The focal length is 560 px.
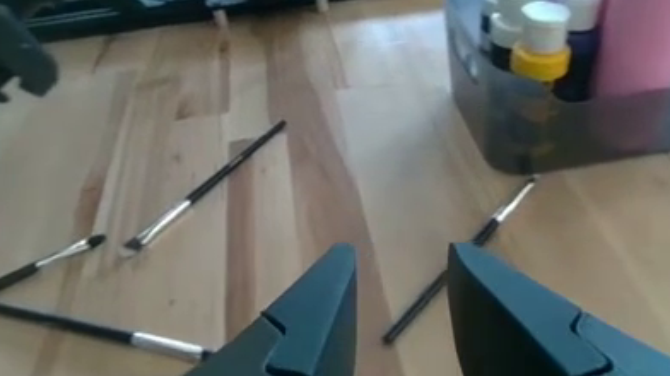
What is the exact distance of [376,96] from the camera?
44.6 centimetres

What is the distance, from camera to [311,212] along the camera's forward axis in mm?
358

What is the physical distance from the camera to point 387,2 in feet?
1.875

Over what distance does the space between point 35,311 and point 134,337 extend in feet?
0.216

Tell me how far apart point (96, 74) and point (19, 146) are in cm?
10.7

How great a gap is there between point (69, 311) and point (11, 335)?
3.1 cm

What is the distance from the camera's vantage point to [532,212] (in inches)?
13.34

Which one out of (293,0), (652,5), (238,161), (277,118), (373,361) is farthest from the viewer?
(293,0)

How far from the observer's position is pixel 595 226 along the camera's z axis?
326 mm

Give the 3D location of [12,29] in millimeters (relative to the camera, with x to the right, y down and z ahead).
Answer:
(-164, -81, 284)

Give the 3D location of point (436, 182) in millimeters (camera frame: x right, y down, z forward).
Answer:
(68, -4, 367)

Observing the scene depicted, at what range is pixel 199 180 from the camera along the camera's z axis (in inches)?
15.44

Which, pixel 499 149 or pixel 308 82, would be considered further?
pixel 308 82

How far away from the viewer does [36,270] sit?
342 mm

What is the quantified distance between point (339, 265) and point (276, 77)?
40.9 cm

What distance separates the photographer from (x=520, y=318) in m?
0.073

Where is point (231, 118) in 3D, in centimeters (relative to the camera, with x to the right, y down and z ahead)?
(-8.2, -5.5, 44.3)

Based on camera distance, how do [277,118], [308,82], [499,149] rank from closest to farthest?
1. [499,149]
2. [277,118]
3. [308,82]

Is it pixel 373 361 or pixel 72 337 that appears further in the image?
pixel 72 337

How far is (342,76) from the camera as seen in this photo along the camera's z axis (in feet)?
1.559

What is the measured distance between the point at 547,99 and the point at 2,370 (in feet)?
1.088

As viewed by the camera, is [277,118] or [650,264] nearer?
[650,264]

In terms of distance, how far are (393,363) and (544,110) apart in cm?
17.0
